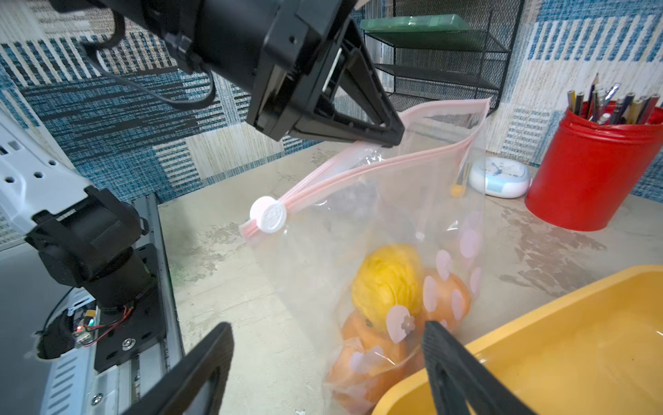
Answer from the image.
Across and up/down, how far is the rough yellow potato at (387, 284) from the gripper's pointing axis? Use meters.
Right by 0.049 meters and down by 0.055 meters
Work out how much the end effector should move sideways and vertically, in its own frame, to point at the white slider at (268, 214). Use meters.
Left by 0.034 meters and up by 0.026 meters
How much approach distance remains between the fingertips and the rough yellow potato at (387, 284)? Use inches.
3.4 inches
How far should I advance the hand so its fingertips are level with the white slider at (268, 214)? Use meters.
0.051 meters
